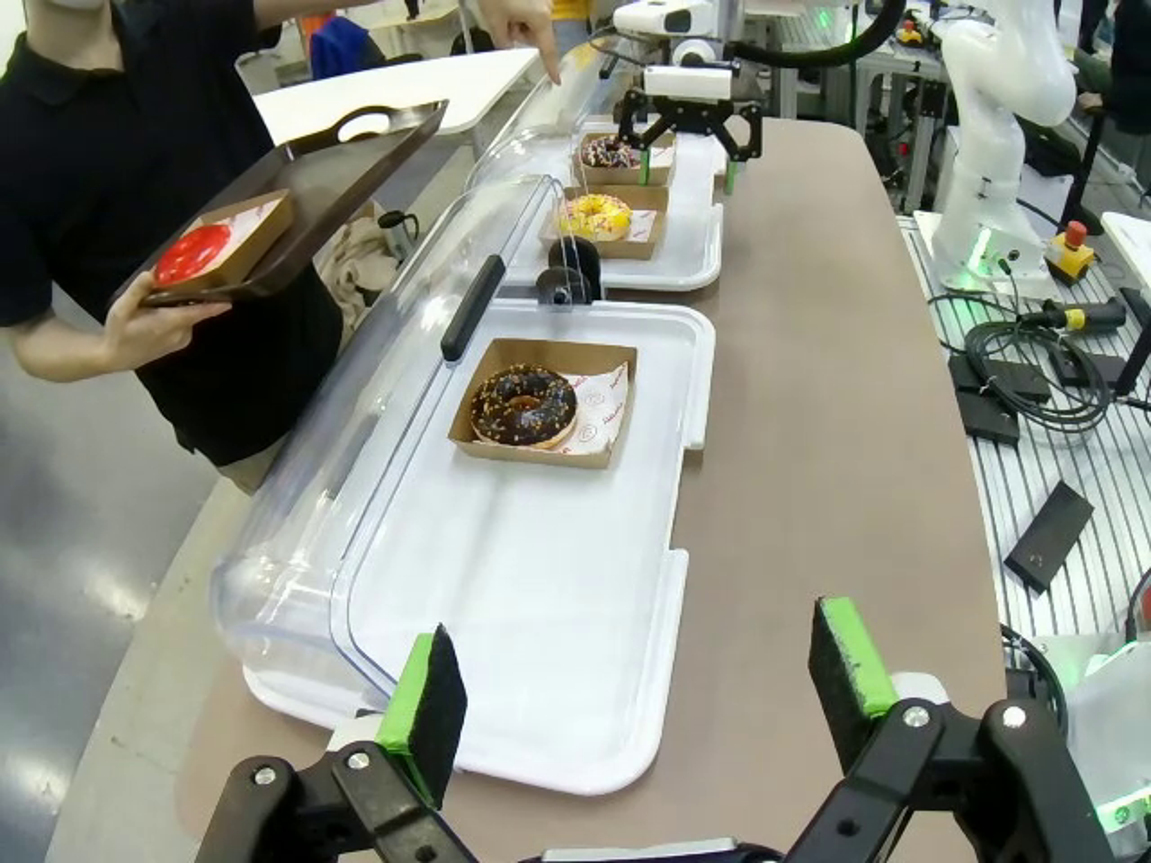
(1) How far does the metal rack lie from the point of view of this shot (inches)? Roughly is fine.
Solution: roughly 30 in
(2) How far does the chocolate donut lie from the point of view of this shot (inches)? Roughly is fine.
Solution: roughly 22 in
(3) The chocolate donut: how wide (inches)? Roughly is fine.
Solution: roughly 4 in
